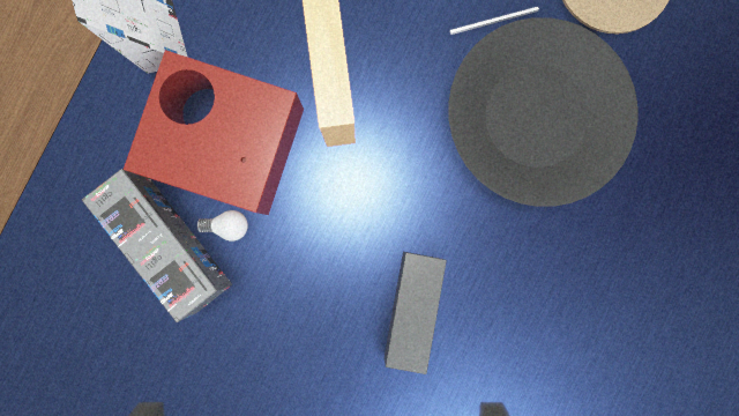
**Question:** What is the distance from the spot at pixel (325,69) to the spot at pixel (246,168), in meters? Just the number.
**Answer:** 0.096

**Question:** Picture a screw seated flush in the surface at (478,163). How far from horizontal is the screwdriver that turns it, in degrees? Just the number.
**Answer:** 61

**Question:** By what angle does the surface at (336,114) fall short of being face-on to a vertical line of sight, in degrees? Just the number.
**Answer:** 0

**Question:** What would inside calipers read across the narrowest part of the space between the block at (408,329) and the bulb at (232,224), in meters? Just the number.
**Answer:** 0.133

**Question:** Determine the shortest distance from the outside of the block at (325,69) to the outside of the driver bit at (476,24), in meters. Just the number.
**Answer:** 0.095

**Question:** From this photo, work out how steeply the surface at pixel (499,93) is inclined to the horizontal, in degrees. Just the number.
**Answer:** 0

